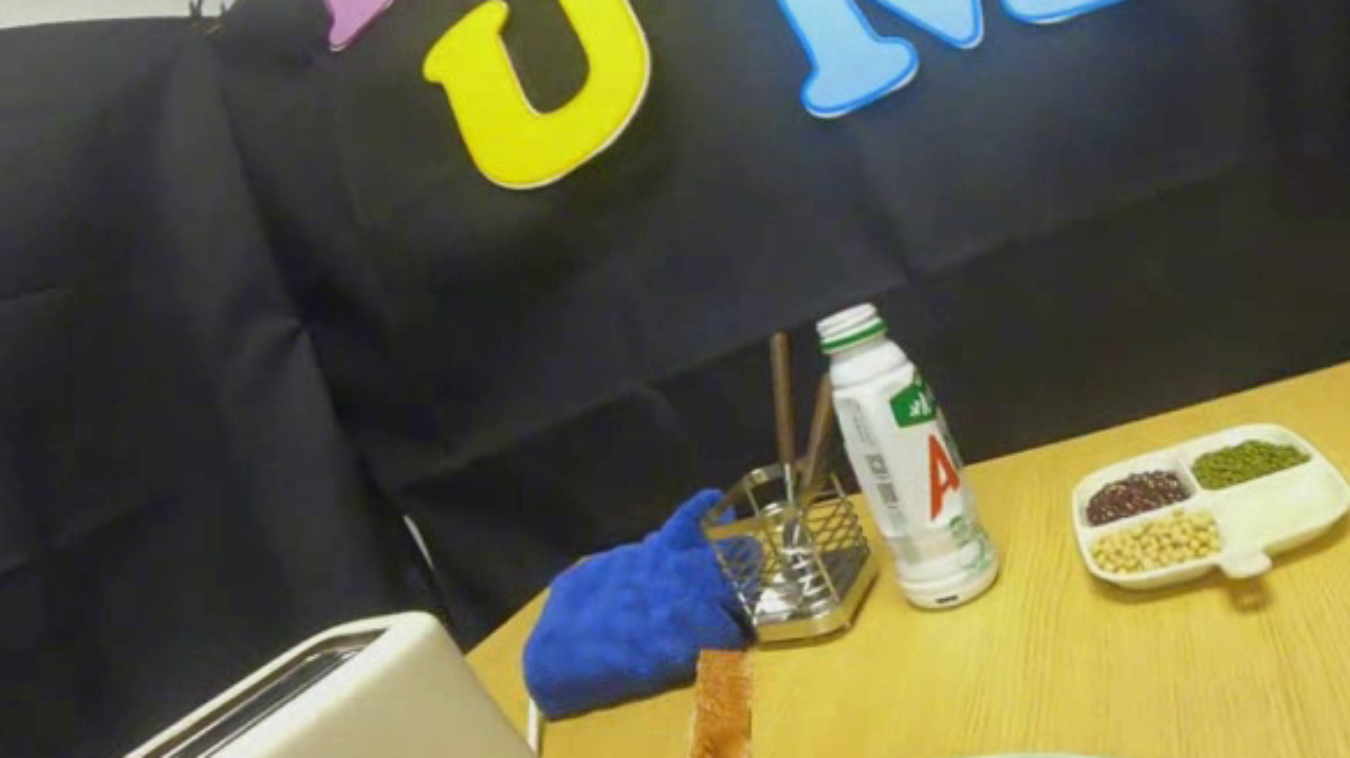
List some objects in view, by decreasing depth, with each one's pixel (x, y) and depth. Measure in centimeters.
1. metal utensil holder: [796, 571], 48.5 cm
2. blue towel: [627, 622], 48.3 cm
3. white bottle: [907, 463], 42.0 cm

